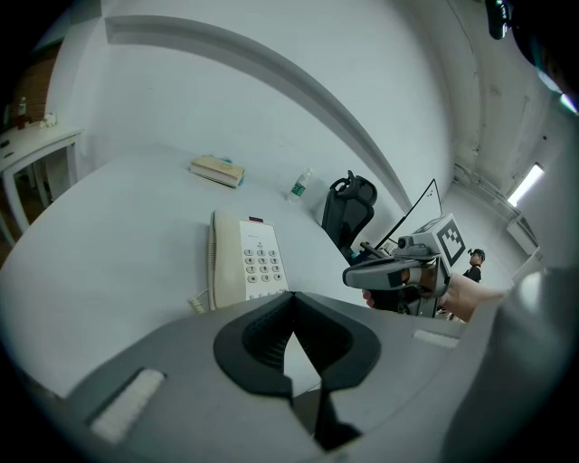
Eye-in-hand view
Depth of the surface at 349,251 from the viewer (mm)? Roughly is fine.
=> Roughly 1093 mm
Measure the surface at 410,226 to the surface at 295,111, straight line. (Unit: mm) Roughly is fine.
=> Roughly 1614 mm
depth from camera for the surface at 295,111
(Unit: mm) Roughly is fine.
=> Roughly 673 mm
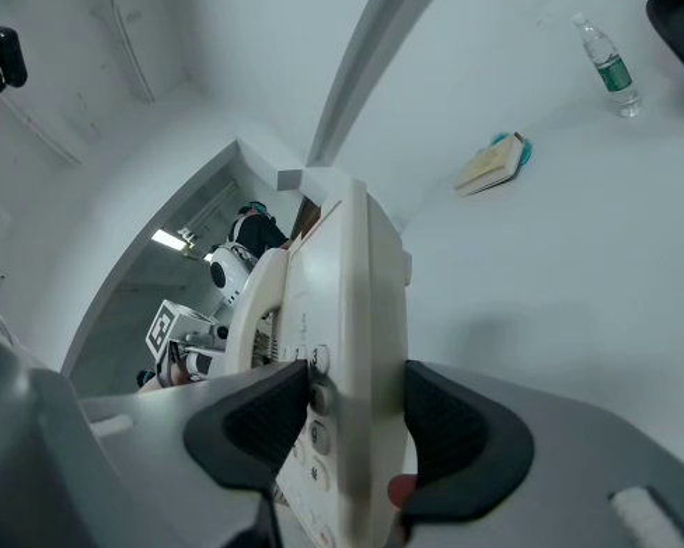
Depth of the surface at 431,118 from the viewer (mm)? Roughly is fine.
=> Roughly 675 mm
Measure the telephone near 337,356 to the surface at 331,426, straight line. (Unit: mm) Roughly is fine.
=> Roughly 31 mm
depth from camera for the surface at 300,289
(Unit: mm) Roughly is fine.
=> Roughly 123 mm
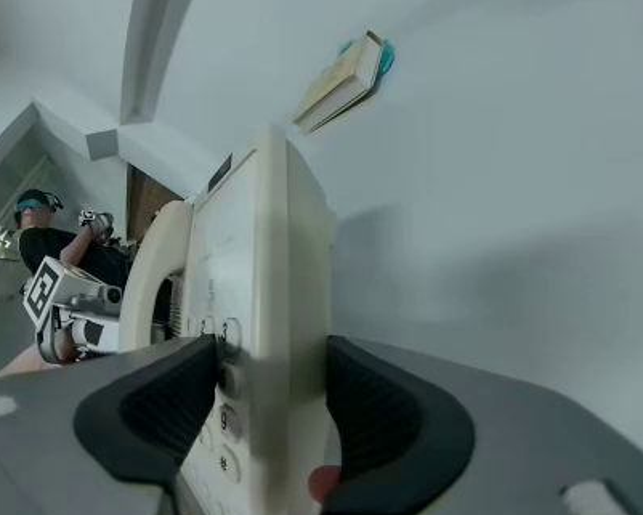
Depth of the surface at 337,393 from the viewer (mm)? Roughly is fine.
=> Roughly 93 mm
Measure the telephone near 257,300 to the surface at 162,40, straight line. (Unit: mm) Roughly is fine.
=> Roughly 1071 mm
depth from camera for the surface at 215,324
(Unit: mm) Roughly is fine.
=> Roughly 100 mm
